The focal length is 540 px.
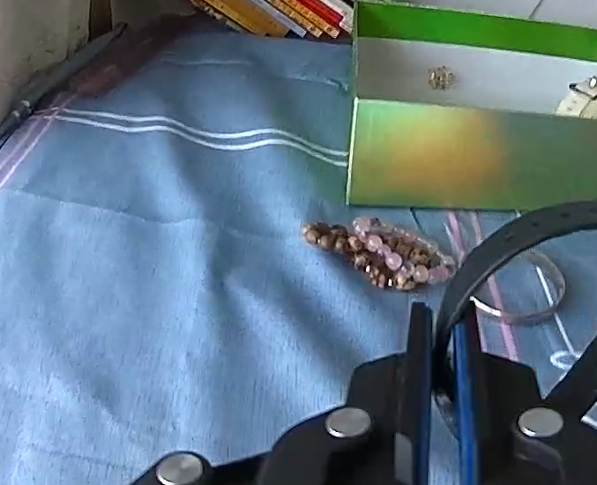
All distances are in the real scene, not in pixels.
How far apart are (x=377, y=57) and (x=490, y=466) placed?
43.3 cm

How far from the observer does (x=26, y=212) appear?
1.079 ft

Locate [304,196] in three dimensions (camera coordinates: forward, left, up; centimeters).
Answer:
(34.3, -0.4, 2.9)

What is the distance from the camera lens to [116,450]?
0.212 meters

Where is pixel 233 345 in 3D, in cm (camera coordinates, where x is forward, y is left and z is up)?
(25.5, 3.2, -4.9)

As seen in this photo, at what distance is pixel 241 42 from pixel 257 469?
506 millimetres

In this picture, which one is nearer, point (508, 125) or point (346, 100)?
point (508, 125)

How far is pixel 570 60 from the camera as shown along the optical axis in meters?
0.453

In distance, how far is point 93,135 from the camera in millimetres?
398

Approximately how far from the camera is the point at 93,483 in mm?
199

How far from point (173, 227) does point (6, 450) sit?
0.164 meters

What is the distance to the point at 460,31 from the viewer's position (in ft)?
1.470

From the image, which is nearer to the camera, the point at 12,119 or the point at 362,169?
the point at 362,169

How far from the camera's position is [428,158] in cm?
30.9

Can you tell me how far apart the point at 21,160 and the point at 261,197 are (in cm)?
19.5

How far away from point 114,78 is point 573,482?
1.639 ft

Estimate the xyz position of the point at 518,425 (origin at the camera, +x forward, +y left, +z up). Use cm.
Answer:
(7.6, -3.2, -2.9)

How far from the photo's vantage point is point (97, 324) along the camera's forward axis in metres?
0.264

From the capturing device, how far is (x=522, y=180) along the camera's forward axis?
31.4 cm

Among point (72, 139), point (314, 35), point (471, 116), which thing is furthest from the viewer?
point (314, 35)

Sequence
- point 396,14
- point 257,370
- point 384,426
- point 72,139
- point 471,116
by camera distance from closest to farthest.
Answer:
point 384,426, point 257,370, point 471,116, point 72,139, point 396,14

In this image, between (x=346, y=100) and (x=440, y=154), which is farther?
(x=346, y=100)

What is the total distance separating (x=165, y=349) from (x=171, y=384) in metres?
0.021
